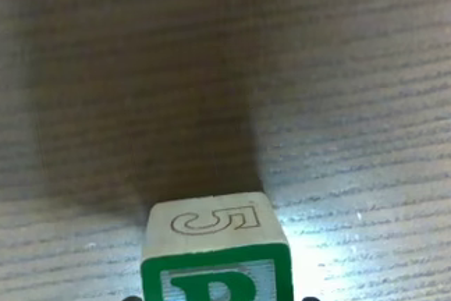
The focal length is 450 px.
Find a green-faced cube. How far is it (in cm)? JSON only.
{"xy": [217, 283], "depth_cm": 9.1}
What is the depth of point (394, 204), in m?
0.120
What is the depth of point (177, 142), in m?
0.113
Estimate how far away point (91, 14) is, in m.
0.103
